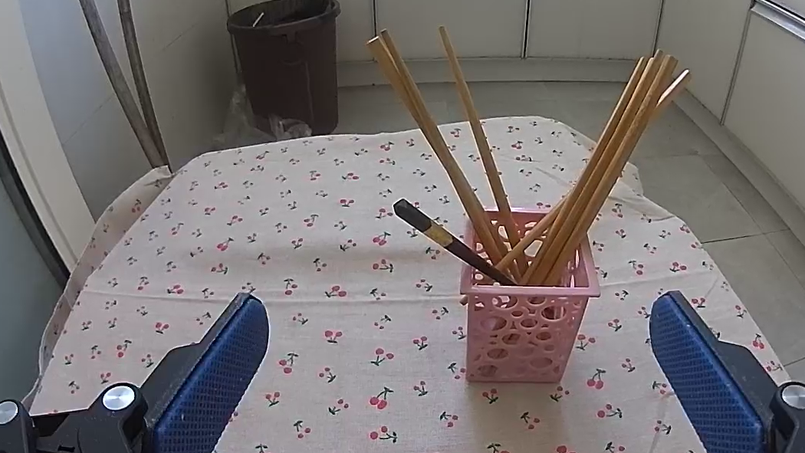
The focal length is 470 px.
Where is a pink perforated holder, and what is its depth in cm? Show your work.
Pixel: (519, 329)
Endpoints: (467, 317), (585, 309)
Apparent size = sqrt((585 - 467)**2 + (317 - 309)**2) = 118 px
True size ~ 6.9 cm
Distance from the camera = focal length * true size / apparent size = 470 * 6.9 / 118 = 27.5 cm
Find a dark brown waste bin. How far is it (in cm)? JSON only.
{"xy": [284, 42], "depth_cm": 89.9}
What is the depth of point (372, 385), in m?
0.30
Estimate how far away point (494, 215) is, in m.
0.31
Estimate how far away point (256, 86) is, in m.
0.97
